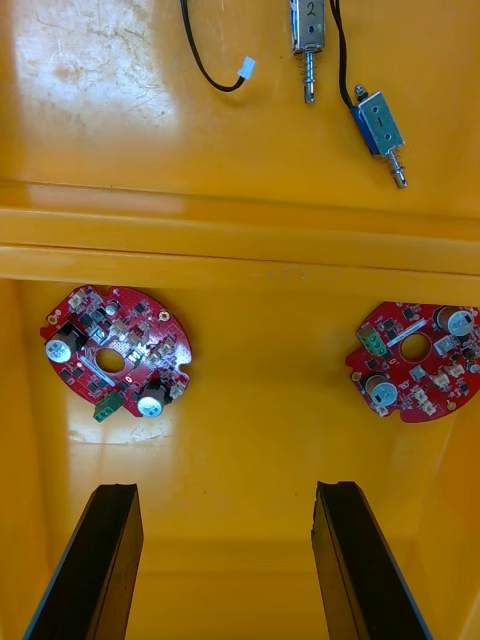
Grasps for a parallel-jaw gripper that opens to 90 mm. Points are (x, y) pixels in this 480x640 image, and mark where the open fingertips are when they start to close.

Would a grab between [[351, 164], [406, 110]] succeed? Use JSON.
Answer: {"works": true}

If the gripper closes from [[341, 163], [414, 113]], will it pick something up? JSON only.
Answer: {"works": true}

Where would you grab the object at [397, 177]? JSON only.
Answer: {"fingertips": [[347, 157], [407, 118]]}

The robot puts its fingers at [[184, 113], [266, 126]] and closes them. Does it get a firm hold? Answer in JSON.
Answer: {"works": false, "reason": "slips"}

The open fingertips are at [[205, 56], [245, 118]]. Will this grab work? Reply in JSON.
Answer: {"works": true}

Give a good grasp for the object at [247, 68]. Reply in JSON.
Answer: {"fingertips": [[220, 143], [251, 15]]}

